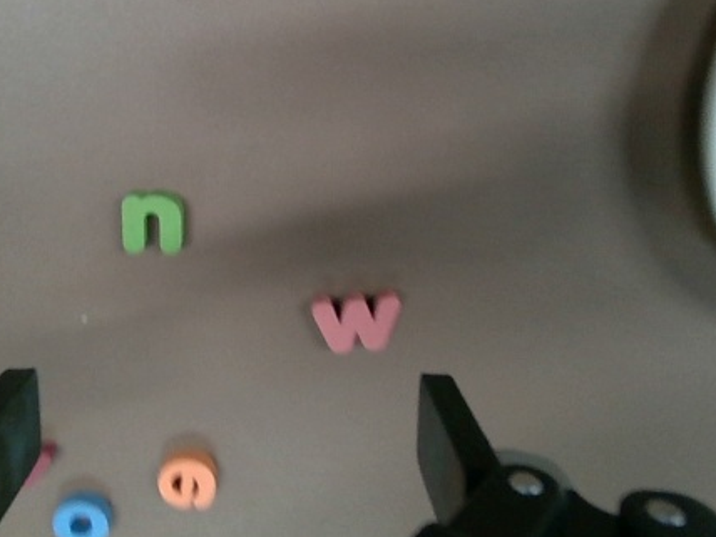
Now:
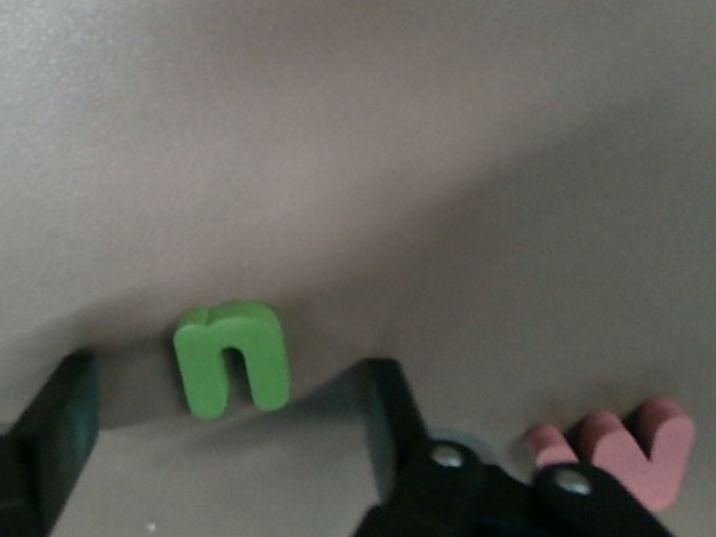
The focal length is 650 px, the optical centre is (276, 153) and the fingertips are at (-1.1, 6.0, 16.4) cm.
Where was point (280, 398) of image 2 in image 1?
[175, 250]
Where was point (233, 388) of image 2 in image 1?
[149, 237]
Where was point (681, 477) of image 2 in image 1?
[388, 332]
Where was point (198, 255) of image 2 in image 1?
[144, 159]
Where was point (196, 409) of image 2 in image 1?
[126, 245]
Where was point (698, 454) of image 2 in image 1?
[400, 320]
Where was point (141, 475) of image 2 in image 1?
[84, 283]
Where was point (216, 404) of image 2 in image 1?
[138, 245]
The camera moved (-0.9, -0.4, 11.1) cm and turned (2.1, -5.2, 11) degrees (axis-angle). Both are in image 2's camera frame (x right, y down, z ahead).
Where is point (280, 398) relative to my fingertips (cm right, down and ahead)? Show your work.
Match in image 1: (175, 250)
Lens distortion: small
Corrected for the turn = (175, 250) rotated by (-2.1, 5.2, -11) degrees = (256, 285)
Parallax in y = 285 - 398 = -113 px
Pixels from centre = 285 - 153 = 132 px
Depth = (focal length * move down - pixels from centre * move ahead) / parallax = (650 * (-0.4) - 132 * 11.1) / (-113) = (-260 - 1465.2) / (-113) = -1725.2 / (-113) = 15.3 cm
Right of the camera = (x - centre x) * depth / focal length = (280 - 276) * 15.3 / 650 = 0.1 cm
Down from the camera = (y - centre y) * depth / focal length = (398 - 153) * 15.3 / 650 = 5.8 cm
Offset = (right, down, depth) - fingertips = (0.1, 5.8, 15.3) - (-1.1, 6.0, 16.4) = (1.2, -0.2, -1.1) cm
Between the fingers? yes
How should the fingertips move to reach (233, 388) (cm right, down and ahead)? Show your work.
Match in image 1: (149, 237)
Lens distortion: small
Corrected for the turn = (149, 237) rotated by (-2.1, 5.2, -11) degrees = (229, 277)
Parallax in y = 277 - 388 = -111 px
Pixels from centre = 277 - 153 = 124 px
Depth = (focal length * move down - pixels from centre * move ahead) / parallax = (650 * (-0.4) - 124 * 11.1) / (-111) = (-260 - 1376.4) / (-111) = -1636.4 / (-111) = 14.7 cm
Right of the camera = (x - centre x) * depth / focal length = (233 - 276) * 14.7 / 650 = -1.0 cm
Down from the camera = (y - centre y) * depth / focal length = (388 - 153) * 14.7 / 650 = 5.3 cm
Offset = (right, down, depth) - fingertips = (-1.0, 5.3, 14.7) - (-1.1, 6.0, 16.4) = (0.1, -0.7, -1.7) cm
Between the fingers? yes
